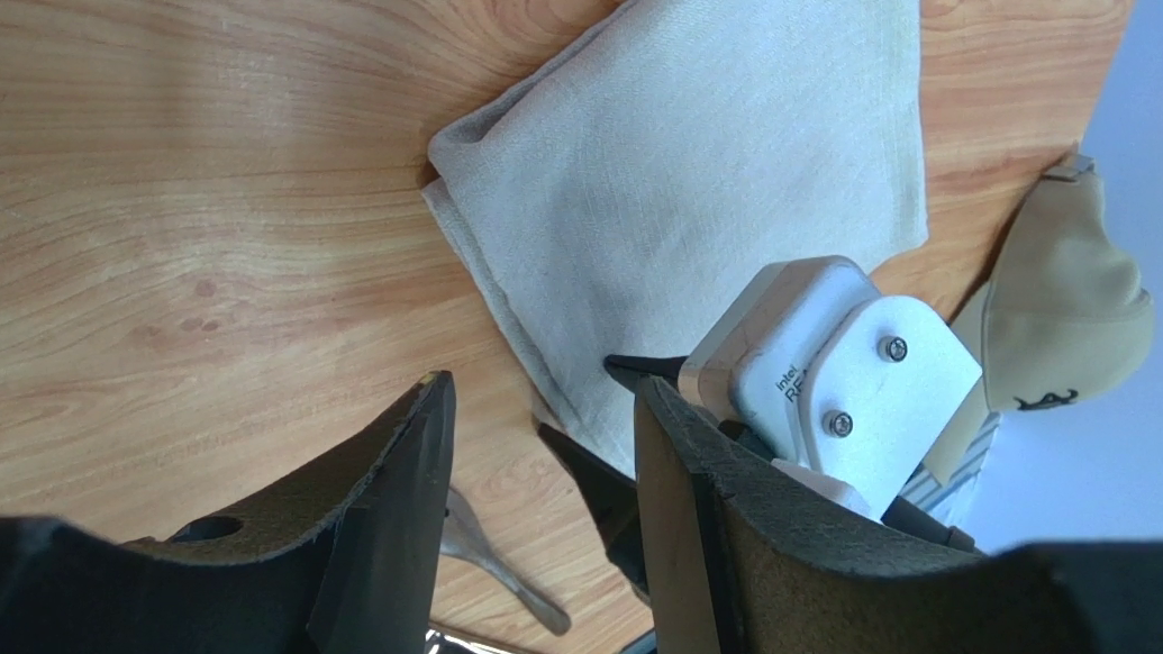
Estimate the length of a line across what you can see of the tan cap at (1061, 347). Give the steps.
Real size ≈ 12.1 cm
Edges: (973, 295), (1119, 382)
Apparent size = √((1119 − 973)² + (382 − 295)²) = 170 px
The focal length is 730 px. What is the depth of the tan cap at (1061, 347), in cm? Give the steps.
Distance = focal length × real size / apparent size = 730 × 12.1 / 170 = 52.0 cm
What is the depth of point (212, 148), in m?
0.18
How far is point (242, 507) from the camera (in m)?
0.08
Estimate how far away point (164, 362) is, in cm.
19.8
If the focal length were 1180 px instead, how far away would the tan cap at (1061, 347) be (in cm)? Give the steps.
Distance = focal length × real size / apparent size = 1180 × 12.1 / 170 = 84.0 cm
